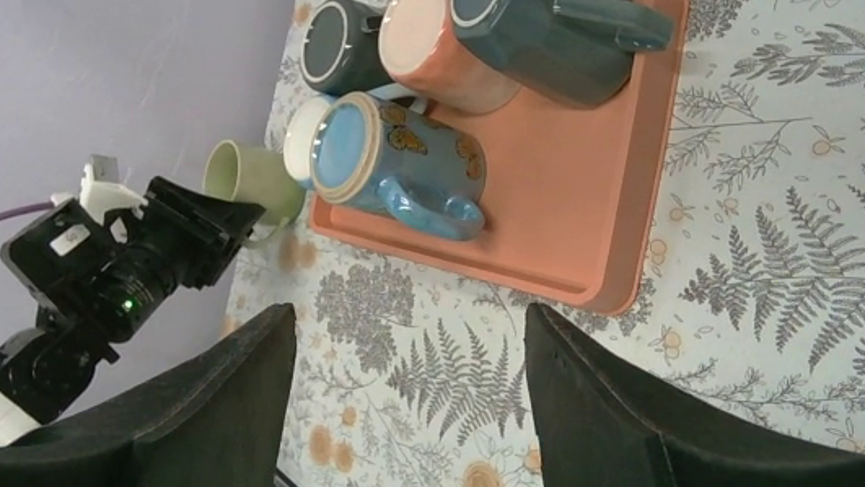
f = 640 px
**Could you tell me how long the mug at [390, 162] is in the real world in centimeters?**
I'd put the mug at [390, 162] at 13.6 centimeters.

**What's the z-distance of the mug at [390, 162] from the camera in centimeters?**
It's roughly 44.6 centimeters from the lens.

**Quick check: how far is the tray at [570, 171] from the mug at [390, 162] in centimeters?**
12.8 centimeters

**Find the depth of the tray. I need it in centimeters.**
Looks like 45.3 centimeters.

